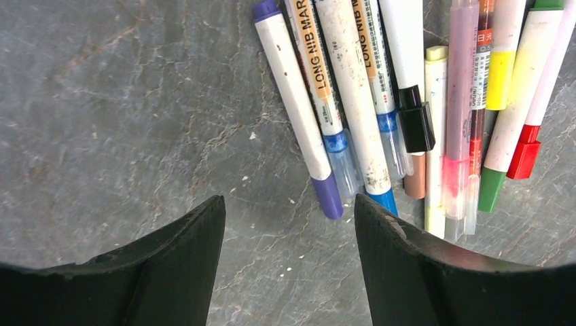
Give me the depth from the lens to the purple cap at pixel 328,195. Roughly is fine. 17 cm
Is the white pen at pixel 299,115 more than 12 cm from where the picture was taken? yep
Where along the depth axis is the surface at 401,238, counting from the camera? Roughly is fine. 9 cm
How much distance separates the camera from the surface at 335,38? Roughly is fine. 13 cm
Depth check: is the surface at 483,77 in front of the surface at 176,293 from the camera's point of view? nope
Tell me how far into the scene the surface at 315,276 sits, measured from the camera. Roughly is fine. 21 cm
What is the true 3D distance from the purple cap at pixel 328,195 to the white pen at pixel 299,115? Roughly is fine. 5 cm
